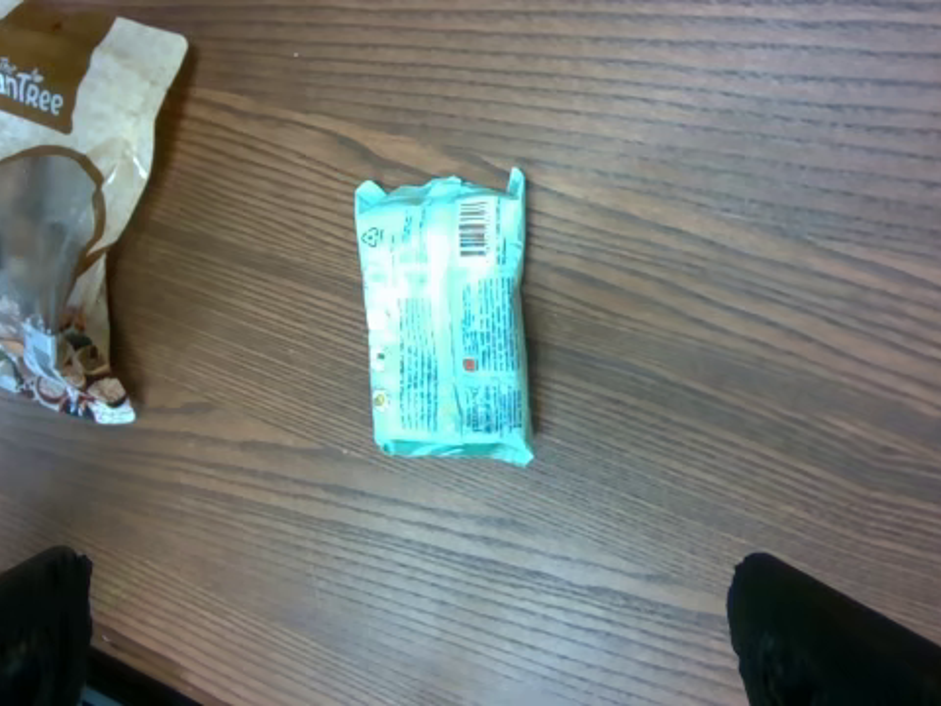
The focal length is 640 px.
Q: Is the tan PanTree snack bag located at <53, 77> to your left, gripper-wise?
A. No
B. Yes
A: B
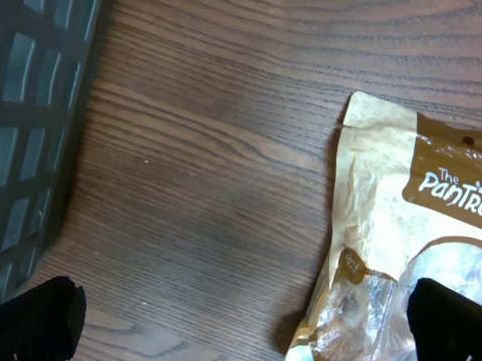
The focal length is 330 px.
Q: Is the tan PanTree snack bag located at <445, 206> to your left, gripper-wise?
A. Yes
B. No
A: B
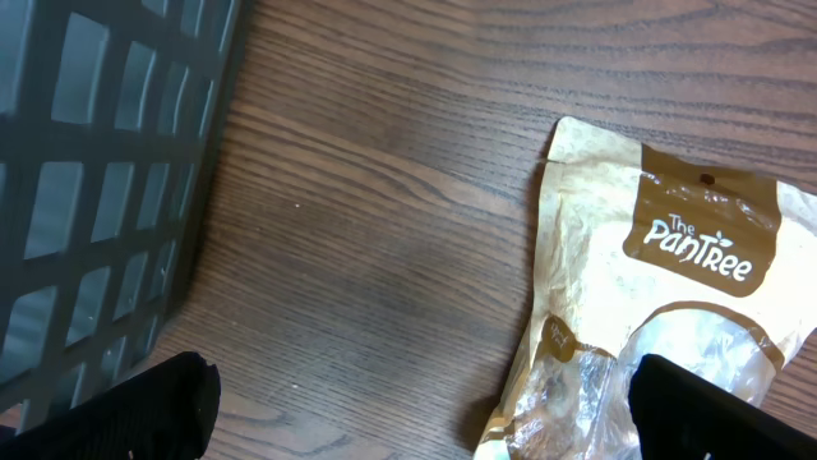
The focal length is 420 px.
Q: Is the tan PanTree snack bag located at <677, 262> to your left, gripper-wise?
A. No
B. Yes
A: A
